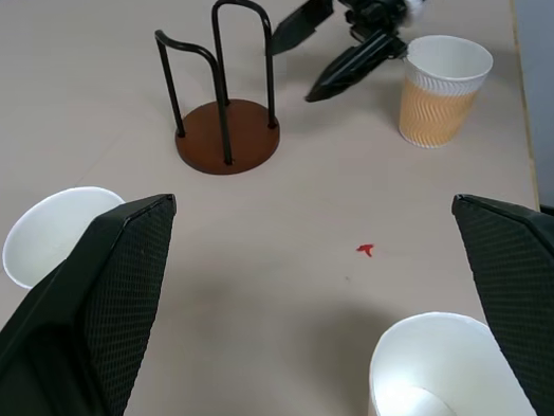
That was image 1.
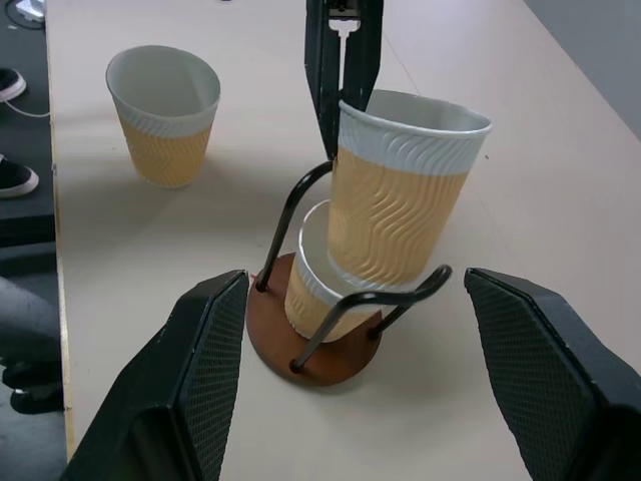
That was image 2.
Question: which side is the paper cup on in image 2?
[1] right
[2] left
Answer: 2

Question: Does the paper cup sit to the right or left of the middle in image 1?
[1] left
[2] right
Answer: 2

